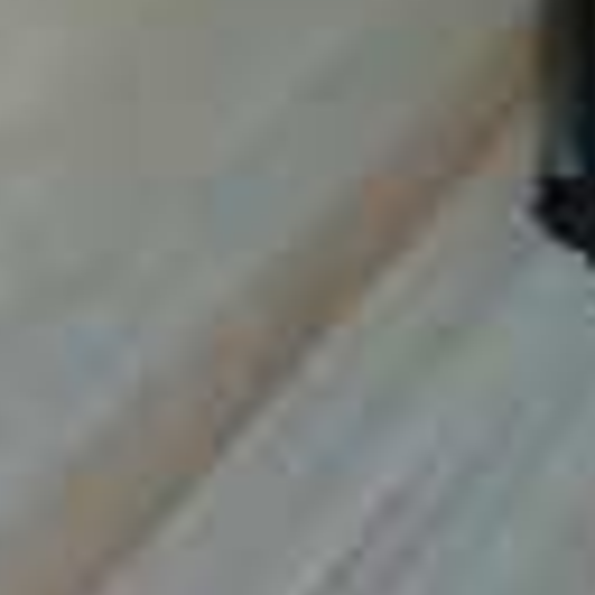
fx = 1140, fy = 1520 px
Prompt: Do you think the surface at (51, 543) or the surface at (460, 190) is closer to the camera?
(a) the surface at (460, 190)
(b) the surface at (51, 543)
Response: b

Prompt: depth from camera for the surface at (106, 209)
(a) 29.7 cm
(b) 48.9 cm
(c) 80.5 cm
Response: a

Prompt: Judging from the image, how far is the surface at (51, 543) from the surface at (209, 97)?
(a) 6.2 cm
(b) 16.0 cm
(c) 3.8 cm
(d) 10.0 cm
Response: d

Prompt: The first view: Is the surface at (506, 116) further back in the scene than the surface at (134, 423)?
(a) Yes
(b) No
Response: a

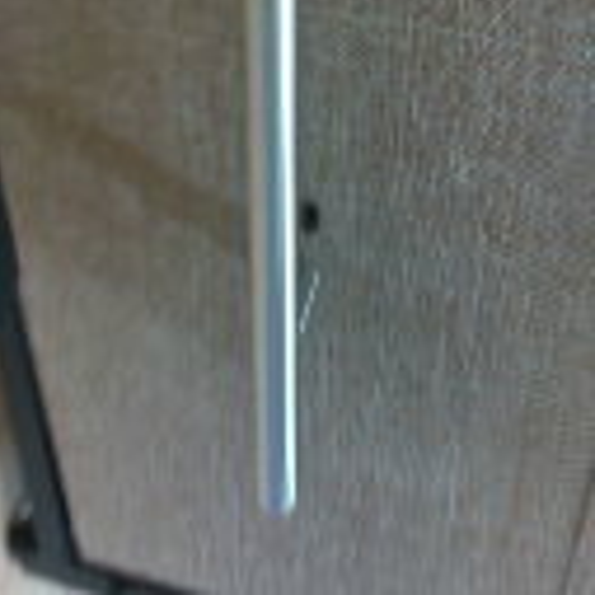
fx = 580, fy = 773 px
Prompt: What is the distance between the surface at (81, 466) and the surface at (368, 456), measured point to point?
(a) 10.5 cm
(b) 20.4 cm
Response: a

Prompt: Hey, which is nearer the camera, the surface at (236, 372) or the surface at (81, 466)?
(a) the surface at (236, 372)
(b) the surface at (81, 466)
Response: a

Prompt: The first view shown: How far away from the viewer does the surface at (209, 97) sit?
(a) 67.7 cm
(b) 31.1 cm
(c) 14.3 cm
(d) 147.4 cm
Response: b

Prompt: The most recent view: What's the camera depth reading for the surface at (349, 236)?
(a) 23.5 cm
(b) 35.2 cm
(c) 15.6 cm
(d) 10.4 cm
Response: c

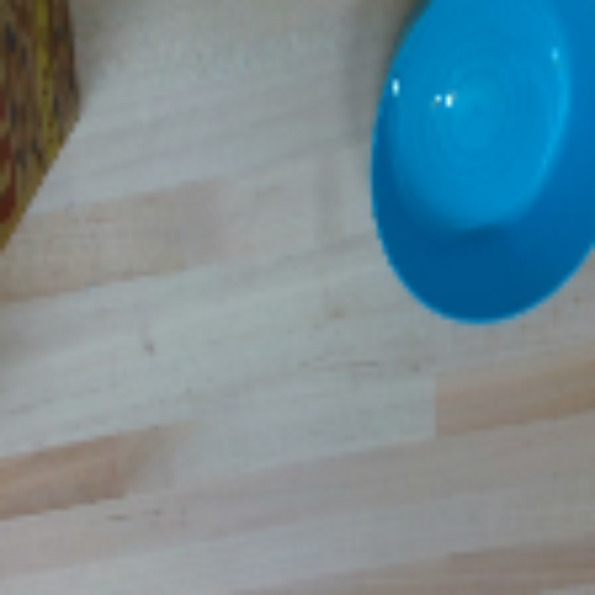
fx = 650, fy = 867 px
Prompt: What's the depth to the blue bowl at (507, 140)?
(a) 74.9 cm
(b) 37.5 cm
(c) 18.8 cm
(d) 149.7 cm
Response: b

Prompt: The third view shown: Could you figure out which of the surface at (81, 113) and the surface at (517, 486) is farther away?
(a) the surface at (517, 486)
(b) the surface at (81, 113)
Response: a

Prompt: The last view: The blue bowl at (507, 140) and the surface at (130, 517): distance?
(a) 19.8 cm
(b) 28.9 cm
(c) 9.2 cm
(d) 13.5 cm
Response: b

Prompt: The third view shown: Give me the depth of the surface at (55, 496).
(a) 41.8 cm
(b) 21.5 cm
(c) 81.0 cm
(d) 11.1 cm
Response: a

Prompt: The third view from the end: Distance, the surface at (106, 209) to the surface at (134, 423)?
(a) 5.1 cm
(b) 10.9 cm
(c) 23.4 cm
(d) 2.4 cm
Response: a

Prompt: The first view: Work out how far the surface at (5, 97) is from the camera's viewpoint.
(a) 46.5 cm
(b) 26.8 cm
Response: b

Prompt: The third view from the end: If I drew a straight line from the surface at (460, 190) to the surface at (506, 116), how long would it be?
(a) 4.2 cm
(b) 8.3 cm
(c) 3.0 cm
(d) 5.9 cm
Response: c

